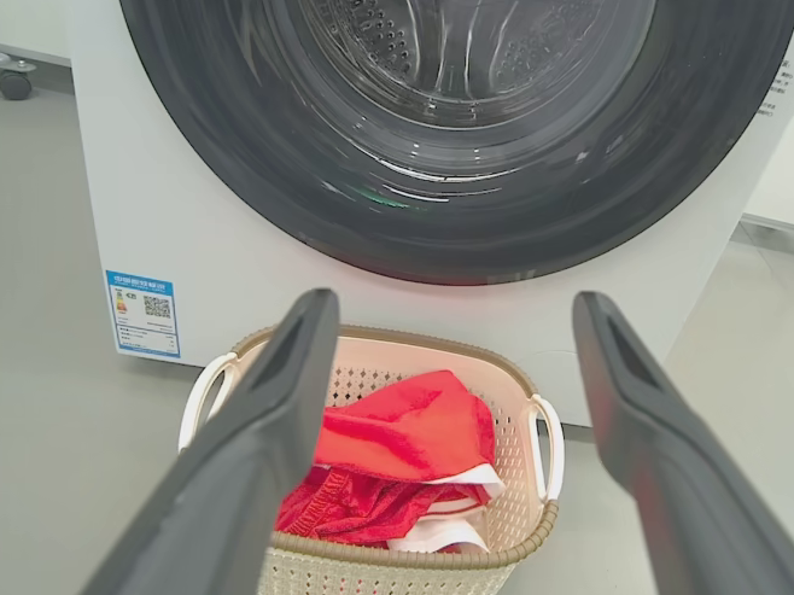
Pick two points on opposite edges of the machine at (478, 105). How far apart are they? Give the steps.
Real size ~ 60.0 cm
Opposite edges: (79, 105), (792, 105)
Size in the image = 792 - 79 = 713 px
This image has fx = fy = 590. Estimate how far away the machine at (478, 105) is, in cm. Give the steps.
Depth = focal length * real size / size in the image = 590 * 60.0 / 713 = 49.6 cm
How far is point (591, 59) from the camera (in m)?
0.470
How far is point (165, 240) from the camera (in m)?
0.565
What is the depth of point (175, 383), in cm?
61.1
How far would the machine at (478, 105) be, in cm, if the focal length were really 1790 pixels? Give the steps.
Depth = focal length * real size / size in the image = 1790 * 60.0 / 713 = 150.6 cm
